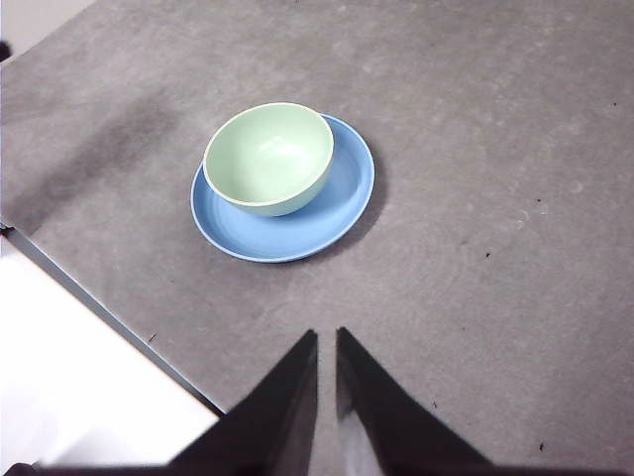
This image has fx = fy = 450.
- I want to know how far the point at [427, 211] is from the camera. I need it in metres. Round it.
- about 0.45 m
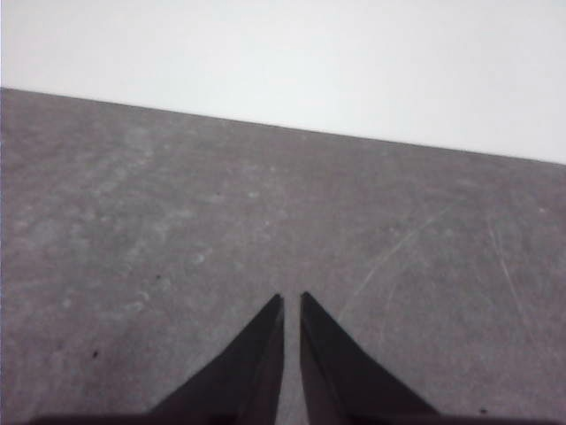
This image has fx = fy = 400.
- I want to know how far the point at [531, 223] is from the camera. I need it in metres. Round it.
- about 0.49 m
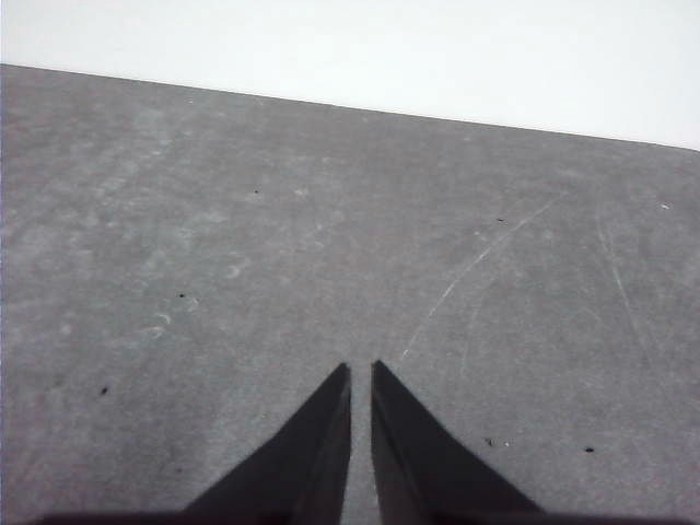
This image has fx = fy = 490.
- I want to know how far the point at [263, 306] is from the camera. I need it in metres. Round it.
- about 0.32 m
